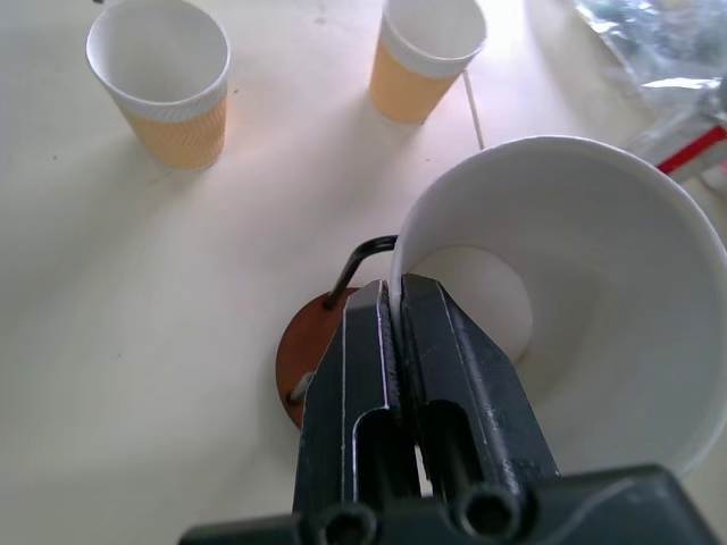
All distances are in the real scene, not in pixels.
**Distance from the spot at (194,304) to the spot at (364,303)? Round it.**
21cm

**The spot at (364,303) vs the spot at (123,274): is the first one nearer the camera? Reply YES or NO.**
YES

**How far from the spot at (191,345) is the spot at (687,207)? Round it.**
24cm

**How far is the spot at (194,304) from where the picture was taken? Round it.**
27cm

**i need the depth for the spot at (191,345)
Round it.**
26cm

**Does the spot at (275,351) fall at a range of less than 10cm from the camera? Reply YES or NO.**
NO

